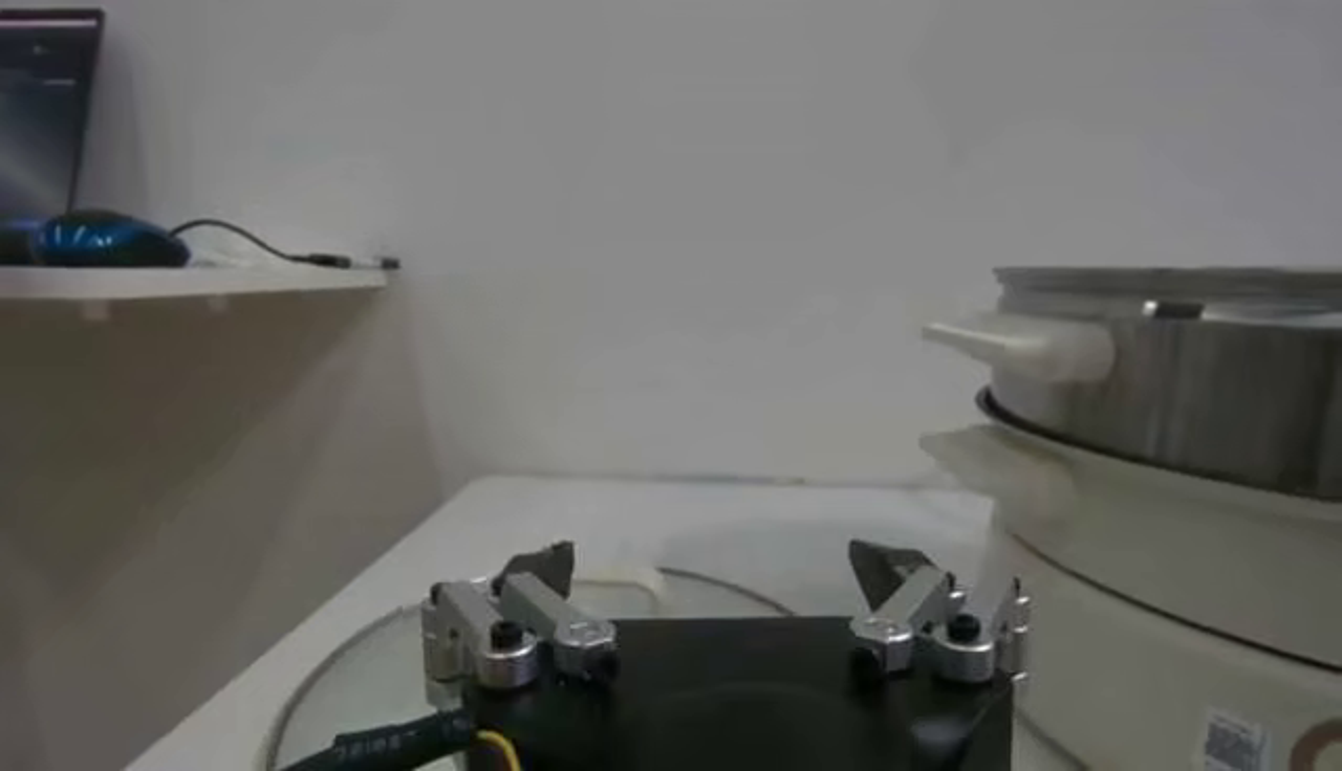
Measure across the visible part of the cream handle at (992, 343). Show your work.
Real size: about 8.5 cm
Endpoints: (923, 335), (1114, 357)
Size in the image = sqrt((1114 - 923)^2 + (357 - 335)^2) = 192 px
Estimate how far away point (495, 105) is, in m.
0.654
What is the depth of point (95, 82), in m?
0.674
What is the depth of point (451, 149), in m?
0.665
